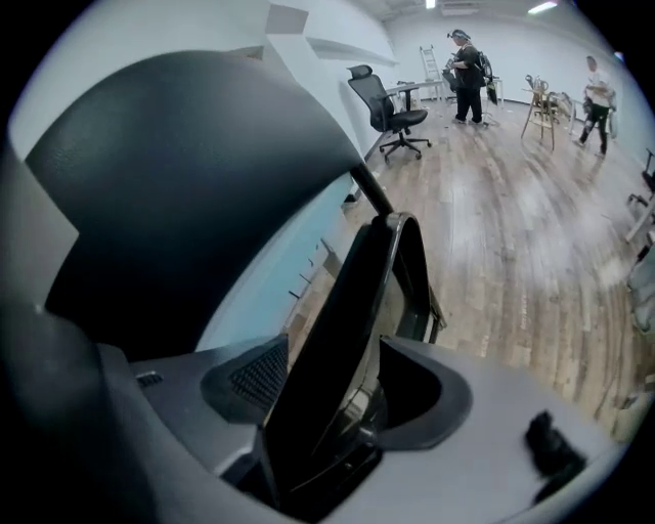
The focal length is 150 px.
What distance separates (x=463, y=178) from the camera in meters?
1.00

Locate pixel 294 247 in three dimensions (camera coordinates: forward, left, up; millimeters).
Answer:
(123, 30, 11)

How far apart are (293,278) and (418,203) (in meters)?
1.27

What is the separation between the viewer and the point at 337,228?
192 mm

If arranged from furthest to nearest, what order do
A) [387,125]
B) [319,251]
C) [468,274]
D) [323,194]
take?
[387,125] > [468,274] > [319,251] > [323,194]

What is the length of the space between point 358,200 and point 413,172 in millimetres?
645

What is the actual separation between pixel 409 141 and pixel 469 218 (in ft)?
4.60

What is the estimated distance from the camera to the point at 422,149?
58.90 inches

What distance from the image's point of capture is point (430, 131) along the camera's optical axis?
1.74 m

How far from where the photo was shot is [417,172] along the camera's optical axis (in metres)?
1.28

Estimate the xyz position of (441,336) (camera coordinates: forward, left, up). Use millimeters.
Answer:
(586, -512, -350)

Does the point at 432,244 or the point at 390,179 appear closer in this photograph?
the point at 432,244

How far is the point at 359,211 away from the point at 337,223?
1.20 metres

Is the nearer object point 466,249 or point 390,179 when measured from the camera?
point 466,249

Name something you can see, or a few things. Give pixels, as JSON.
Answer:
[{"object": "black seat panel", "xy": [337, 329]}]

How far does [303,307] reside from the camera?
1.02 meters

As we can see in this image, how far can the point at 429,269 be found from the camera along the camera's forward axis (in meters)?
0.78

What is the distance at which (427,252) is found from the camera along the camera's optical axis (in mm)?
835
